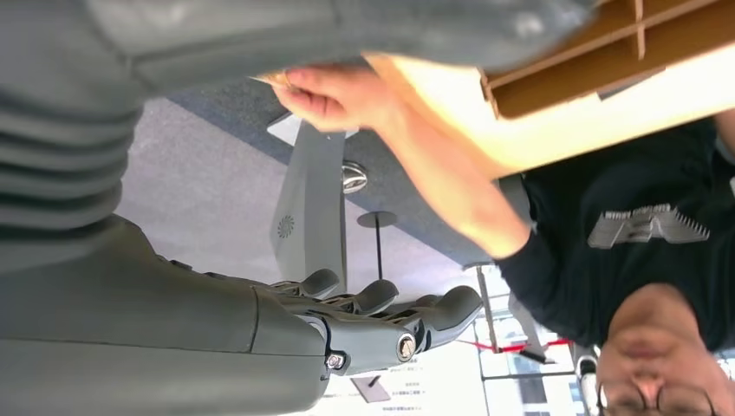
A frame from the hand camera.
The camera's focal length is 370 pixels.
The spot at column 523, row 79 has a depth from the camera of 0.285 m.
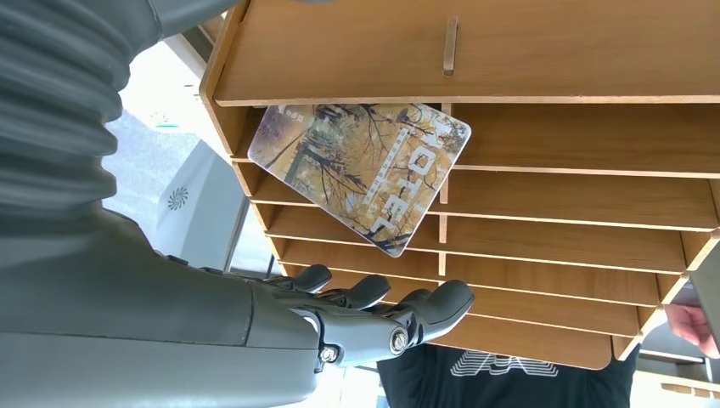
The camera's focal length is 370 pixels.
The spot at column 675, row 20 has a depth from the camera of 0.107 m.
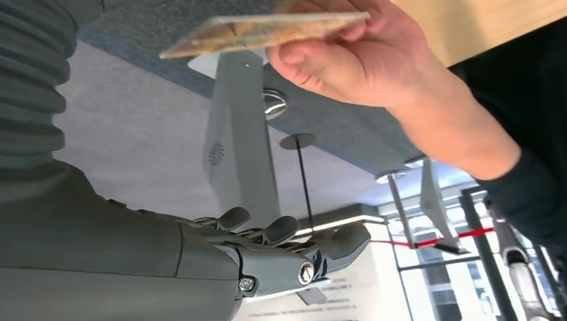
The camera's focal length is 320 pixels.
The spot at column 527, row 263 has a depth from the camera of 1.487 m.
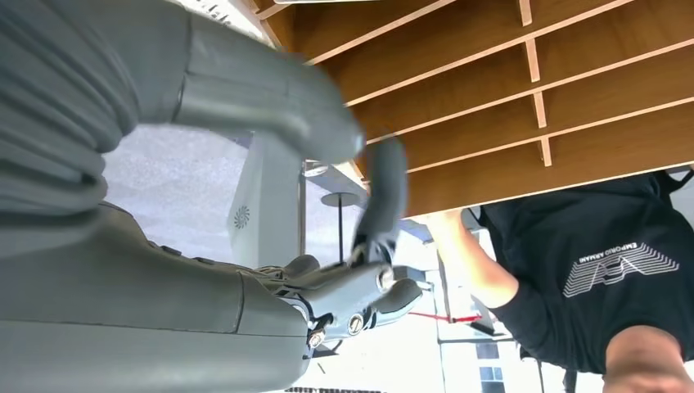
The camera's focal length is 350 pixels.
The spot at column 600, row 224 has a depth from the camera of 0.738 m.
